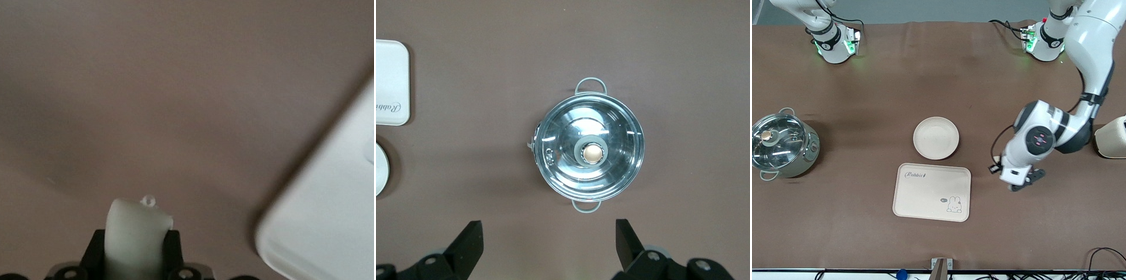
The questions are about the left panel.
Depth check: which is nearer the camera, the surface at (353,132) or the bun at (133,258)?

The bun at (133,258).

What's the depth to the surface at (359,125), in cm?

27.9 centimetres.

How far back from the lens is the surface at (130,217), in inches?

5.7 inches.

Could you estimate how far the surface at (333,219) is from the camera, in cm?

29.8 centimetres.

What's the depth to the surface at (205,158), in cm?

27.7 centimetres.

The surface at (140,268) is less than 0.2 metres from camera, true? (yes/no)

Yes.

